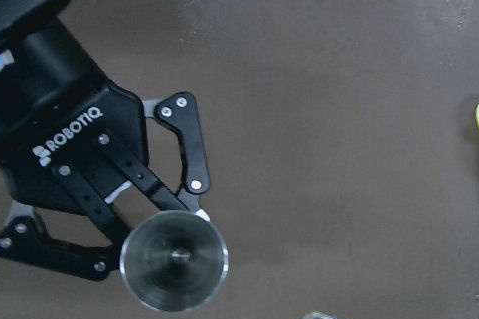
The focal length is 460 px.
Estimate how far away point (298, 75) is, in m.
0.47
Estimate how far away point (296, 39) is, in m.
0.48
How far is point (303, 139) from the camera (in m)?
0.44
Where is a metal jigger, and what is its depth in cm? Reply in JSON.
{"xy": [173, 261], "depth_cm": 24.6}
